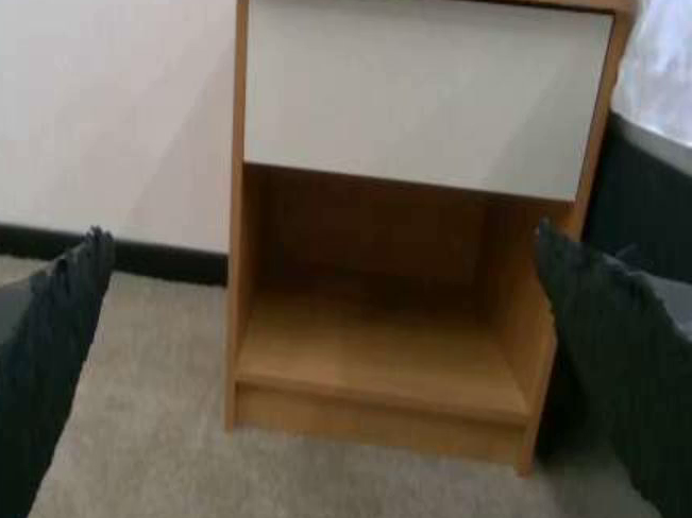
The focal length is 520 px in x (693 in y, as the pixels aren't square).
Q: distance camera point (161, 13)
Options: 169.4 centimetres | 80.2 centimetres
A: 80.2 centimetres
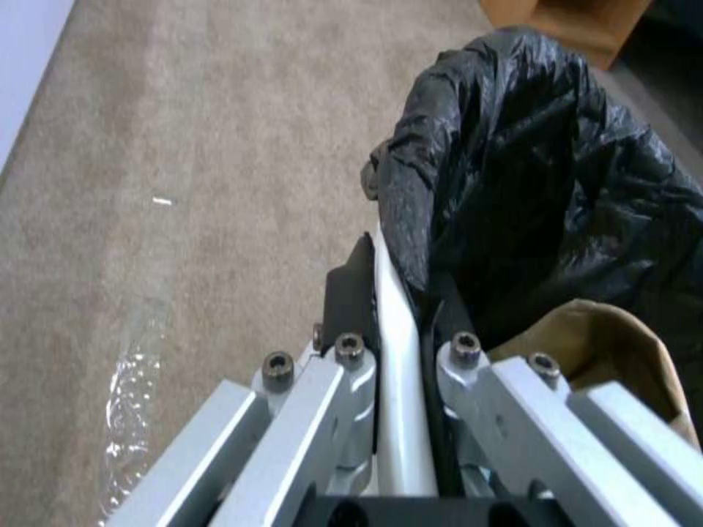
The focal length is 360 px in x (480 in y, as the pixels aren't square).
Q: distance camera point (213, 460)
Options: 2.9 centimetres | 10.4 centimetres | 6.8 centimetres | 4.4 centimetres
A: 6.8 centimetres
